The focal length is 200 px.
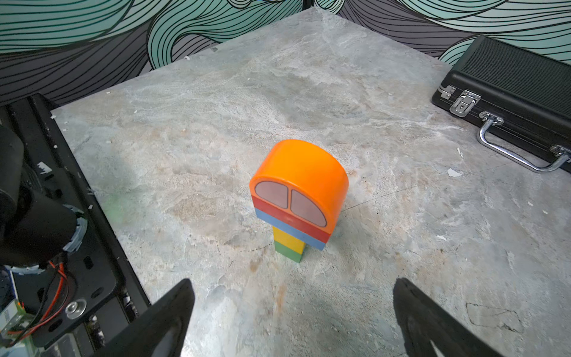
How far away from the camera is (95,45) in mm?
389

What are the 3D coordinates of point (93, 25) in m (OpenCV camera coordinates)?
(-0.368, -0.262, 0.375)

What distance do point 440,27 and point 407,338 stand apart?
0.660 m

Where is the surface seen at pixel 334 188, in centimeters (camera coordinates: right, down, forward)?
(2.7, 0.7, 12.3)

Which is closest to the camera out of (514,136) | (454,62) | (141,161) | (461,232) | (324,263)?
(324,263)

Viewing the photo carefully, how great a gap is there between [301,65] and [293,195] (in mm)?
419

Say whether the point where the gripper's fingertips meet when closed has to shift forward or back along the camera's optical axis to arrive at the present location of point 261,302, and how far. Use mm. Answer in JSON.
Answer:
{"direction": "forward", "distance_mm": 117}

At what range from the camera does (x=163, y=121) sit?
1.136 ft

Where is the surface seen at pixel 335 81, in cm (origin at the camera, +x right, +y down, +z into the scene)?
(9.7, -18.8, 42.9)

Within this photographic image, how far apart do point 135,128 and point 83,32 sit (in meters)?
0.215

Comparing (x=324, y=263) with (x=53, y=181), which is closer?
(x=324, y=263)

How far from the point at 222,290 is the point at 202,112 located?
28.0 centimetres

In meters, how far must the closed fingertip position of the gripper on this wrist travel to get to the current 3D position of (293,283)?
0.141

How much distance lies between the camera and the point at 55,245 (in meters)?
0.207

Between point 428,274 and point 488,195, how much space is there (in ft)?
0.536

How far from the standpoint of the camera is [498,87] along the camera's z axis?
33.0cm

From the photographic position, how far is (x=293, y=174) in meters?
0.116

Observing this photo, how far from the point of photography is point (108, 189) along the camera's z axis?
0.273 m

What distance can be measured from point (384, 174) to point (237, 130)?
0.806ft

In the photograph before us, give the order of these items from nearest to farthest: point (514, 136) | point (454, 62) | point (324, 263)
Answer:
point (324, 263), point (514, 136), point (454, 62)

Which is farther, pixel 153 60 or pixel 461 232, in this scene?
pixel 153 60

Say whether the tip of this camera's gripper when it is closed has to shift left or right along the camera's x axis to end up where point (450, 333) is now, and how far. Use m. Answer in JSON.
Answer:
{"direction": "right", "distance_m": 0.052}

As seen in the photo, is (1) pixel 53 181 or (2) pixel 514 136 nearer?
(1) pixel 53 181

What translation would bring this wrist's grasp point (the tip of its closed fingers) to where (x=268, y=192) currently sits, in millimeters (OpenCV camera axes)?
(-14, -41, 34)

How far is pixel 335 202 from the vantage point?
0.123 metres

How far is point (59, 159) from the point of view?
0.291 m

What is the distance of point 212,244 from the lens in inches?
9.50
